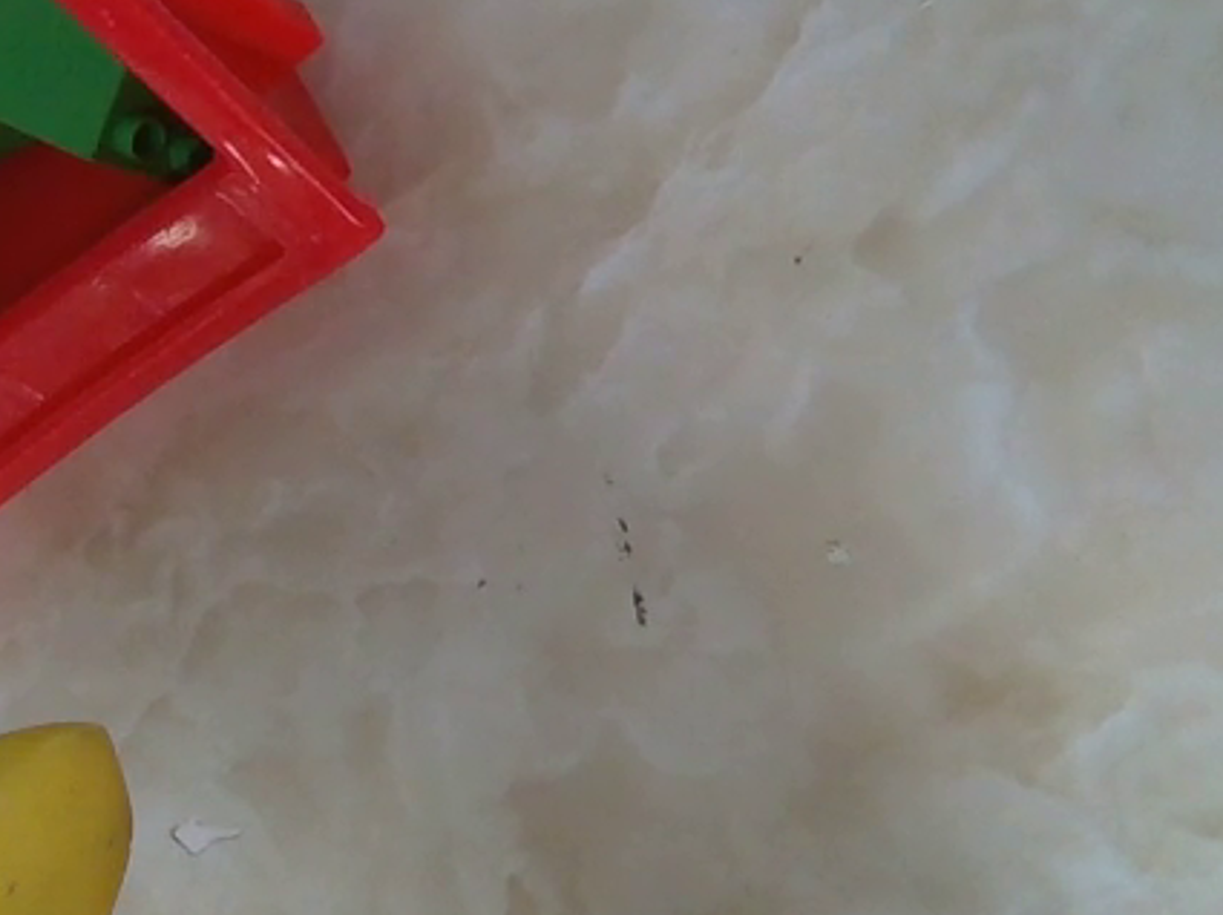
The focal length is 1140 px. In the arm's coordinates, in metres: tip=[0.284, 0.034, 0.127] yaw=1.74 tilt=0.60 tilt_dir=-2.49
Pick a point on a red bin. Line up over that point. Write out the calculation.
Red bin: at (76, 315)
Spot straight below the gripper: (873, 590)
Offset right in the image ≈ -0.138 m
Offset up in the image ≈ 0.051 m
Image right, in the arm's axes = (cos(yaw), sin(yaw)) = (cos(1.74), sin(1.74)) = (-0.168, 0.986)
Image up, in the arm's axes = (-sin(yaw), cos(yaw)) = (-0.986, -0.168)
Move = offset right × image right + offset up × image up = -0.138 × (-0.168, 0.986) + 0.051 × (-0.986, -0.168) = (-0.027, -0.145) m
Target = tip + move = (0.284, 0.034) + (-0.027, -0.145) = (0.257, -0.111) m
Distance to move = √((-0.027)² + (-0.145)²) = 0.147 m
Lined up before moving (within 0.02 m)? 0.147 ≥ 0.02, so no
